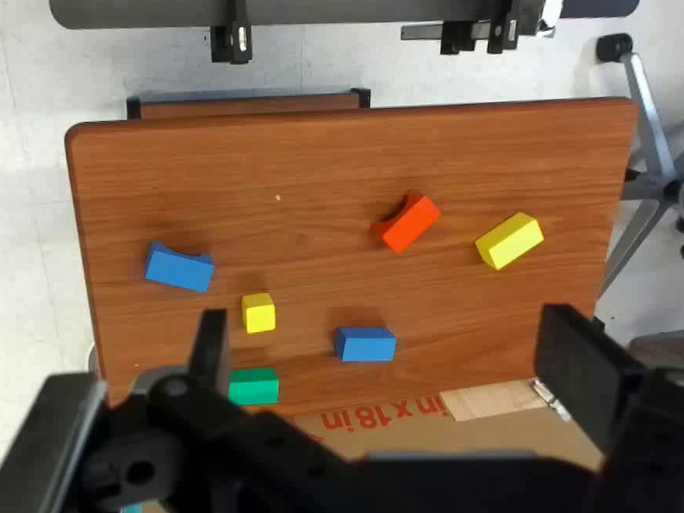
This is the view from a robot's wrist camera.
Find an orange block and give the pixel. (408, 221)
Is a yellow oblong block visible? Return a boolean. True
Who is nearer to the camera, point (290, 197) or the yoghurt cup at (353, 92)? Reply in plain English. I can't spot any yoghurt cup.
Which of these is closer to the viewer: the blue block at (364, 346) or point (656, 121)? Reply in plain English. In this photo, of the blue block at (364, 346) and point (656, 121), the one closer to the camera is the blue block at (364, 346).
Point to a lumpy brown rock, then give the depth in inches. This image doesn't seem to have a lumpy brown rock in it.
